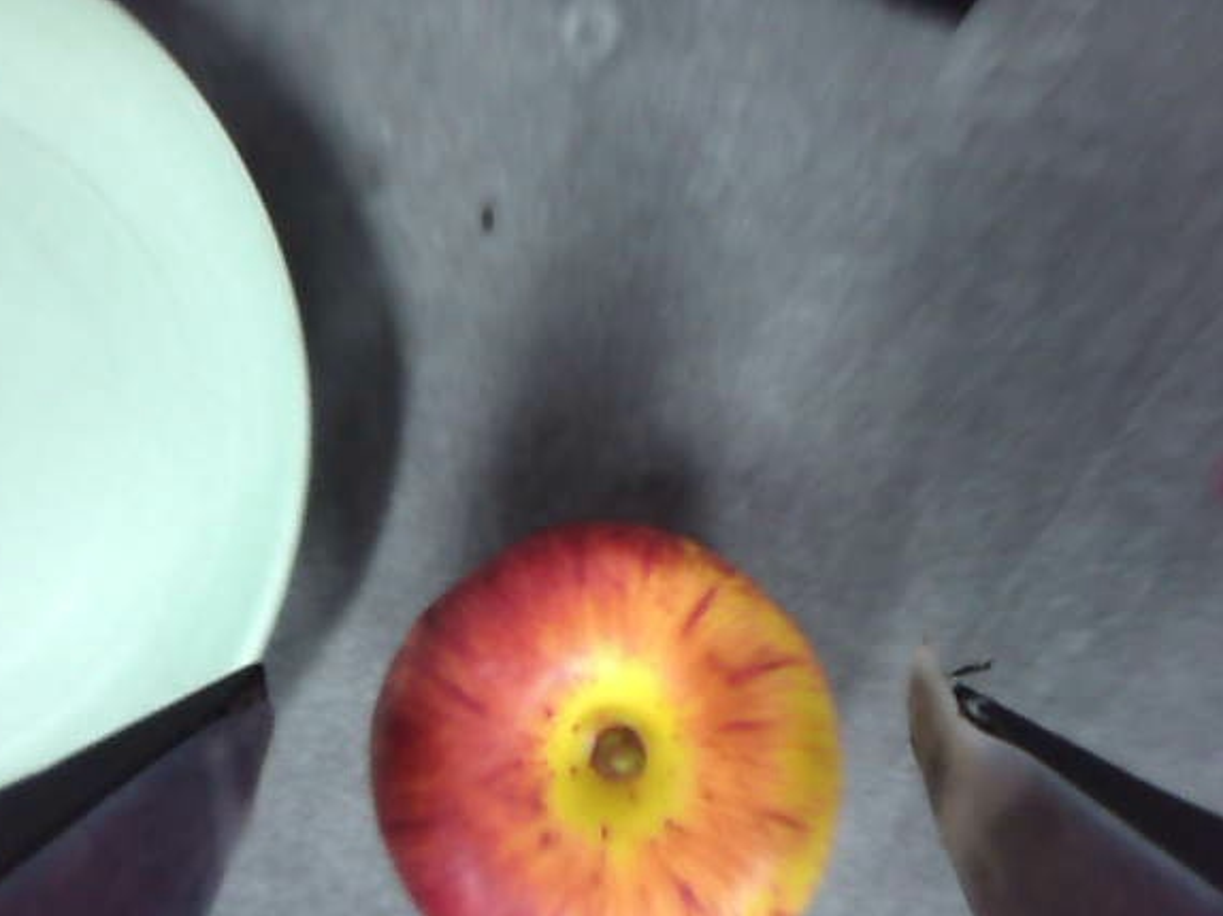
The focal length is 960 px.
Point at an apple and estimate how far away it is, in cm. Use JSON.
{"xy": [608, 755], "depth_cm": 13.0}
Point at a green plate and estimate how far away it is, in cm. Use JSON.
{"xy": [105, 369], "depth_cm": 19.2}
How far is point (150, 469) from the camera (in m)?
0.191
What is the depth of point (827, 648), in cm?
19.3
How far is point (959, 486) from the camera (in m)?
0.194
